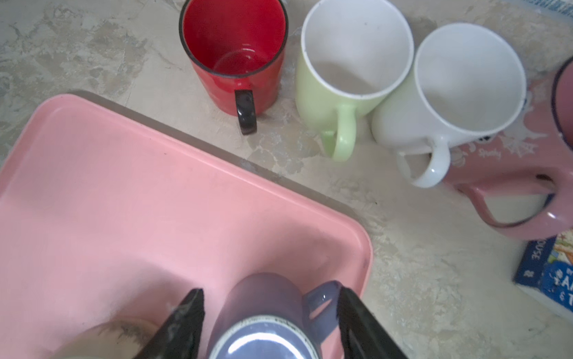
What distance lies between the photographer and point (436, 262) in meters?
0.26

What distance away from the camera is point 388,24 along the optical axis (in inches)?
7.31

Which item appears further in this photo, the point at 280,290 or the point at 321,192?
the point at 321,192

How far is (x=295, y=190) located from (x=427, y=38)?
0.536 feet

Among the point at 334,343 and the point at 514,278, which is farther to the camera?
the point at 514,278

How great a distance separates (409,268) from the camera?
254mm

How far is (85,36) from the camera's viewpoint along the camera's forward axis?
10.12 inches

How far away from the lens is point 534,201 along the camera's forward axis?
0.28 m

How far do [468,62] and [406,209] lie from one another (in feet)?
0.45

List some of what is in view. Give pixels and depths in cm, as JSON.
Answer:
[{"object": "inverted purple mug", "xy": [263, 356], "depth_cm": 14.9}]

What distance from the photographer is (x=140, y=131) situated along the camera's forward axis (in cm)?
24.3

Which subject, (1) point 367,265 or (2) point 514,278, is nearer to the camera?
(1) point 367,265

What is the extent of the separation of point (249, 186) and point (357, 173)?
0.12 m

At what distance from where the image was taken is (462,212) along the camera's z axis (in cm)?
26.9

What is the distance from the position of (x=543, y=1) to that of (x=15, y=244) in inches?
27.60

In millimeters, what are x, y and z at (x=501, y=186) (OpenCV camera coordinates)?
(183, 5, 212)

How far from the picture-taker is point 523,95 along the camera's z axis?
0.564 feet

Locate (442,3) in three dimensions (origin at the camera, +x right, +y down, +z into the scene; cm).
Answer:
(20.0, -21.1, 30.7)
